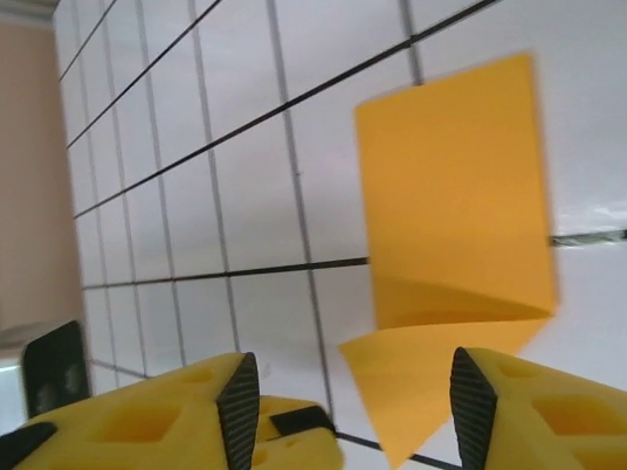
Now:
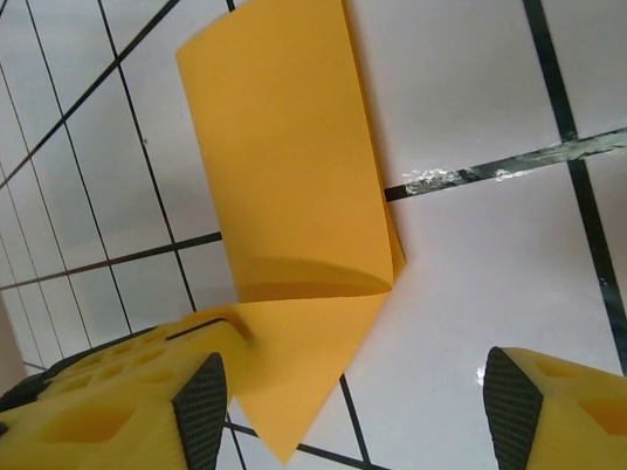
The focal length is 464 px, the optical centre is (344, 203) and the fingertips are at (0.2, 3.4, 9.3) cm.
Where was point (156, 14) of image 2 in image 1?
[336, 76]
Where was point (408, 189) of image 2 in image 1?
[570, 240]
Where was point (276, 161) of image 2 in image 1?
[441, 205]
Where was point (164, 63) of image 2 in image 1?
[336, 114]
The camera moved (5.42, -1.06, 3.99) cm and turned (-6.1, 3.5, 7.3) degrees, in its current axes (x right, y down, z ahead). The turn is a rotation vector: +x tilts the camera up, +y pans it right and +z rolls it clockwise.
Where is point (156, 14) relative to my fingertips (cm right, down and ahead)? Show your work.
In image 1: (336, 76)
Lens distortion: small
Without the rotation = (336, 76) rotated by (6.1, -3.5, -7.3) degrees = (287, 25)
Shift in x = 287 − 156 = 131 px
Pixels from centre = 287 − 344 = -57 px
Depth = (focal length × move right − pixels from centre × move ahead) ÷ shift = (464 × 5.42 − (-57) × 3.99) ÷ 131 = (2514.88 − (-227.43)) ÷ 131 = 2742.31 ÷ 131 = 20.9 cm
Right of the camera ≈ -8.6 cm
Down from the camera ≈ -8.6 cm
Offset = (right, down, depth) − fingertips = (-8.6, -8.6, 20.9) − (0.2, 3.4, 9.3) = (-8.8, -12.0, 11.6) cm
Between the fingers? no
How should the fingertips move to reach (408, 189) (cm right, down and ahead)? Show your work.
In image 1: (570, 240)
Lens distortion: small
Without the rotation = (570, 240) rotated by (6.1, -3.5, -7.3) degrees = (536, 164)
Shift in x = 536 − 408 = 128 px
Pixels from centre = 536 − 344 = 192 px
Depth = (focal length × move right − pixels from centre × move ahead) ÷ shift = (464 × 5.42 − 192 × 3.99) ÷ 128 = (2514.88 − 766.08) ÷ 128 = 1748.8 ÷ 128 = 13.7 cm
Right of the camera = (x − centre x) × depth ÷ focal length = (408 − 344) × 13.7 ÷ 464 = 1.9 cm
Down from the camera = (y − centre y) × depth ÷ focal length = (189 − 203) × 13.7 ÷ 464 = -0.4 cm
Offset = (right, down, depth) − fingertips = (1.9, -0.4, 13.7) − (0.2, 3.4, 9.3) = (1.7, -3.8, 4.4) cm
Between the fingers? no
